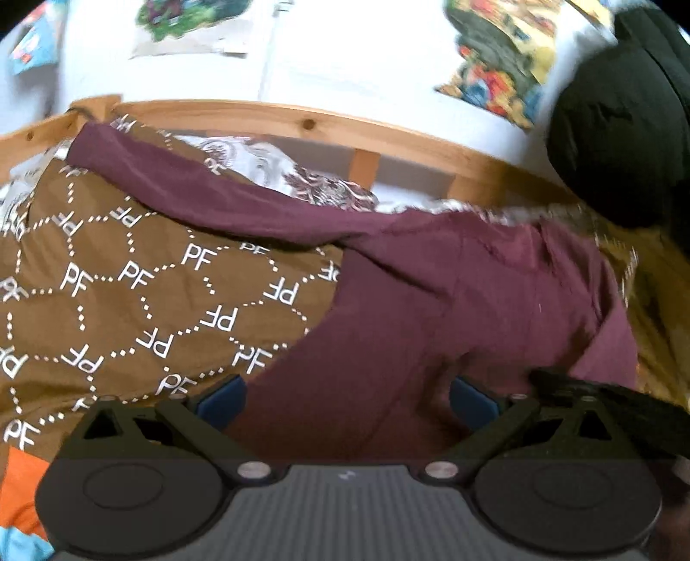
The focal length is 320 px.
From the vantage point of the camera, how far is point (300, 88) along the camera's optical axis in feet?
1.58

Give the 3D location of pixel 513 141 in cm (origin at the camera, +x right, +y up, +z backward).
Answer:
(34.4, 33.0, -54.8)

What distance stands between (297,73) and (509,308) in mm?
518

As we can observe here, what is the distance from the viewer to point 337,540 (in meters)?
0.04

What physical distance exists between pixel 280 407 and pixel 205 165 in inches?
12.67

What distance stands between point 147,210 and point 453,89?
55.3 centimetres

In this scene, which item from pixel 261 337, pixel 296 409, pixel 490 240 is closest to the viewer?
pixel 296 409

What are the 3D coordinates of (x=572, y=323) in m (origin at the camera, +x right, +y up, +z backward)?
(0.295, -0.032, -0.346)

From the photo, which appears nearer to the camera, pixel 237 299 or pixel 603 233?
pixel 237 299

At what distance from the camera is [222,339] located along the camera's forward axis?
291 millimetres

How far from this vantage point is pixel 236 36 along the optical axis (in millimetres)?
402

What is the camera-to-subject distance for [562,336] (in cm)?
34.3

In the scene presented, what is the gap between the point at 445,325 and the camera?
353 millimetres

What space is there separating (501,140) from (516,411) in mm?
645

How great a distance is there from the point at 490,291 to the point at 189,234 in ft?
1.21

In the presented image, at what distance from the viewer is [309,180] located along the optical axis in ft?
1.68

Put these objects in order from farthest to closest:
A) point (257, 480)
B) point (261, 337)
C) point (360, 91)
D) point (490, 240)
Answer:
point (360, 91) > point (490, 240) > point (261, 337) > point (257, 480)

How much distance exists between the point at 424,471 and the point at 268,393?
0.22 metres

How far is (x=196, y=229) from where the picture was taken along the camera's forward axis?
0.33 metres

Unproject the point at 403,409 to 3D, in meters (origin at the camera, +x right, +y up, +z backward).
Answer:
(0.049, -0.100, -0.278)

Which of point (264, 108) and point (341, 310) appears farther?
point (264, 108)

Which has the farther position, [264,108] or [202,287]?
[264,108]

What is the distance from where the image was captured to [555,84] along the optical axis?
0.46 meters
